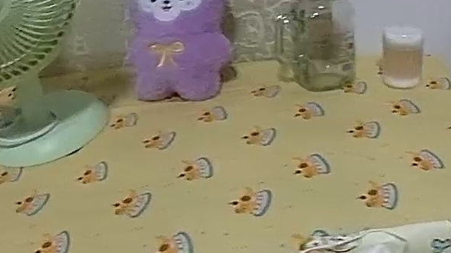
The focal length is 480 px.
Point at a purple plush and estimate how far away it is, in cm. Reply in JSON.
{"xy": [180, 49], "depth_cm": 59.6}
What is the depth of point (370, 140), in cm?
50.7
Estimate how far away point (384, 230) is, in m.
0.246
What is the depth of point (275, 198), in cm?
44.1
